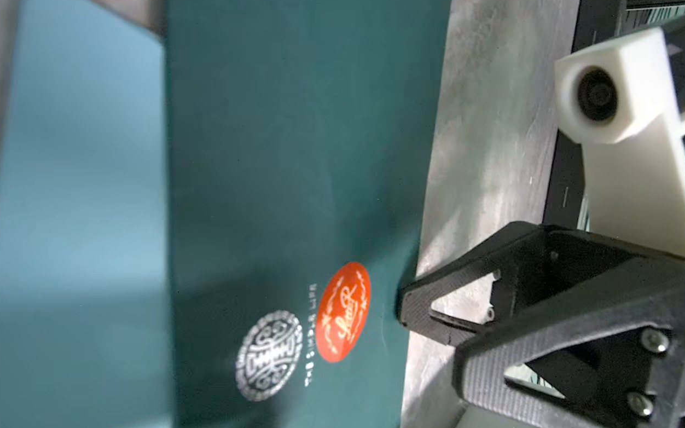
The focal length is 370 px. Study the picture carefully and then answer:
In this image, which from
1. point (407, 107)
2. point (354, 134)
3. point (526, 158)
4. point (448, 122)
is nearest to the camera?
point (354, 134)

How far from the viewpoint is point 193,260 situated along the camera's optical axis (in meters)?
0.078

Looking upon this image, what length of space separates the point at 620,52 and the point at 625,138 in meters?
0.031

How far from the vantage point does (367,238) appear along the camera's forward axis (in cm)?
12.7

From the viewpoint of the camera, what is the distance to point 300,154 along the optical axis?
0.306ft

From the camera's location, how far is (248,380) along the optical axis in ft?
0.311

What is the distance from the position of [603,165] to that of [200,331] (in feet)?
0.546

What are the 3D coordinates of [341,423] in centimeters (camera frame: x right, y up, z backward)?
(0.0, -7.2, -13.2)

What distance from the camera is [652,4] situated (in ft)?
1.757

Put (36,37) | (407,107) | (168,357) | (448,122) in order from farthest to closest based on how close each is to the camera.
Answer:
(448,122) > (407,107) > (168,357) > (36,37)

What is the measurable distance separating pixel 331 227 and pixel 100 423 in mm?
64

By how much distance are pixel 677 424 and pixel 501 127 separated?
17.4 centimetres

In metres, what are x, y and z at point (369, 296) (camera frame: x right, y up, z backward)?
(0.011, -0.029, -0.135)

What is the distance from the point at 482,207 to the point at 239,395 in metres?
0.183

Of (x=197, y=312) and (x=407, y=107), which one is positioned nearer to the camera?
(x=197, y=312)

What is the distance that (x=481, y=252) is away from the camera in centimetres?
17.0

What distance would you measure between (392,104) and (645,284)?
0.102m

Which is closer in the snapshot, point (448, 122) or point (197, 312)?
point (197, 312)

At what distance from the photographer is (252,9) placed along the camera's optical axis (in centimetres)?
7.6

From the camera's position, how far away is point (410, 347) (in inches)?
6.74

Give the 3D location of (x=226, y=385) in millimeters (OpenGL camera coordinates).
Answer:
(-26, -38, -90)

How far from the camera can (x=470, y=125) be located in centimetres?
18.6
